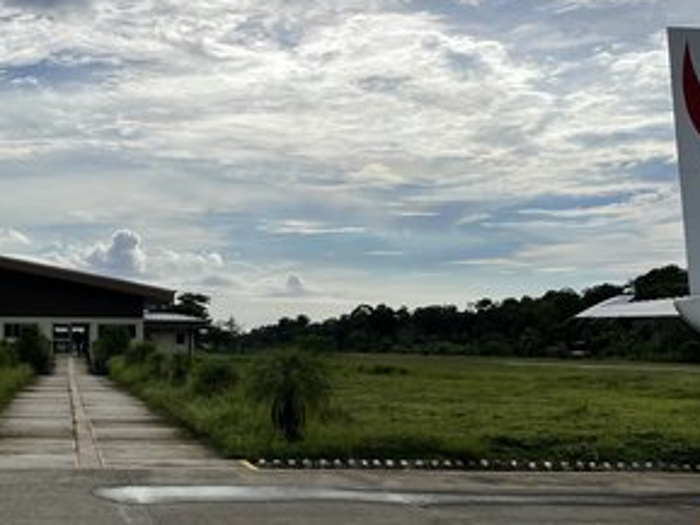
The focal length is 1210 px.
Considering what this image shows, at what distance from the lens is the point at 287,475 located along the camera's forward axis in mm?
17113

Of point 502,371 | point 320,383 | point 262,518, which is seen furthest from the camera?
point 502,371

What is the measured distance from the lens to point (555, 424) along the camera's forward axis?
84.8 ft

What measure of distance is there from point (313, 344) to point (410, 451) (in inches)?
137

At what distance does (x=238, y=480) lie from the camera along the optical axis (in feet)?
53.5

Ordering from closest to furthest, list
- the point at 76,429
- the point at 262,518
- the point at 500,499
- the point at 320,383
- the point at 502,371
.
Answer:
the point at 262,518
the point at 500,499
the point at 320,383
the point at 76,429
the point at 502,371

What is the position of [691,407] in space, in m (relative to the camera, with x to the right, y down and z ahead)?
(8.90, 3.87, 33.31)

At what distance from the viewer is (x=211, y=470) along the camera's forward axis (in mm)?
17361

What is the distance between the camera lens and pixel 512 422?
26.6 metres

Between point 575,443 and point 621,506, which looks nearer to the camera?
point 621,506

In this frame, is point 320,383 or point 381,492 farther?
point 320,383

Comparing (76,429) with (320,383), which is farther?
(76,429)

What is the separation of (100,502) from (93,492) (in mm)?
865

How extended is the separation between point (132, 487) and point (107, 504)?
1.61m

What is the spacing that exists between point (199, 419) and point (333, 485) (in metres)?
8.41

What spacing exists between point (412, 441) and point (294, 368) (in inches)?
90.3

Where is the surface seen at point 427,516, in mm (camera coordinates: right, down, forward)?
(824, 2754, 13235)

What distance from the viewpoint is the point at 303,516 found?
13.0 m

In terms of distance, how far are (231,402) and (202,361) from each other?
886 centimetres

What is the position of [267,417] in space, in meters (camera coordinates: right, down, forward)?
(-1.43, 2.70, 20.96)

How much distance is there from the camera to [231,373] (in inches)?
1205

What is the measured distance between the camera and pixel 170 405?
29637 millimetres

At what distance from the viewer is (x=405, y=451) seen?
1924cm
